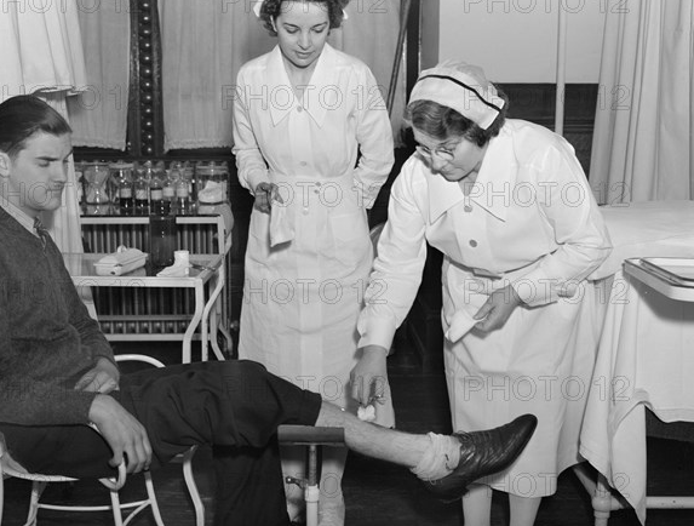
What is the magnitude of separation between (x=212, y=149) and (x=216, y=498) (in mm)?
2573

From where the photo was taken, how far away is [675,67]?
3.57 m

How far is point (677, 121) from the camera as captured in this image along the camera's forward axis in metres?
3.60

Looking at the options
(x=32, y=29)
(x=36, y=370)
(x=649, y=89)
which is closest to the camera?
(x=36, y=370)

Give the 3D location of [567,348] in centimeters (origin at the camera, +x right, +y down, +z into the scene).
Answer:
(50, 19, 226)

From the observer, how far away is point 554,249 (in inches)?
87.8

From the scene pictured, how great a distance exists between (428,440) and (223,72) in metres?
2.82

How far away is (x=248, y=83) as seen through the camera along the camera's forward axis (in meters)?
2.69

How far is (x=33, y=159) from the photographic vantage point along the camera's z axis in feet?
7.19

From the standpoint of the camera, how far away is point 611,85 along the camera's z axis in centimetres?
377

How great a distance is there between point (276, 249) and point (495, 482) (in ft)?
2.94

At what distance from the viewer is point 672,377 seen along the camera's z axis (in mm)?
2379

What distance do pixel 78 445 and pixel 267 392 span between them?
40cm

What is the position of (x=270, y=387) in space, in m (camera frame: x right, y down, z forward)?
(-0.16, 0.27, 2.12)

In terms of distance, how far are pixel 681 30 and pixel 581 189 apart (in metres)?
1.72

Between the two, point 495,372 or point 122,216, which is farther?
point 122,216

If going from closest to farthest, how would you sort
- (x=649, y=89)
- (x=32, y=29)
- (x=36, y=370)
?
(x=36, y=370) → (x=32, y=29) → (x=649, y=89)

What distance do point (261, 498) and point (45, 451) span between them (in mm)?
511

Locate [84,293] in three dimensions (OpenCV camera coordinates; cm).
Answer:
(-86, 10, 322)

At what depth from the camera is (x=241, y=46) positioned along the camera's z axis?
450 centimetres

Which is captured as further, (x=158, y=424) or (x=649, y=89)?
(x=649, y=89)

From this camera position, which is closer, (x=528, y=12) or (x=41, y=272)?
(x=41, y=272)

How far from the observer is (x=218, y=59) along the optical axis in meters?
4.51
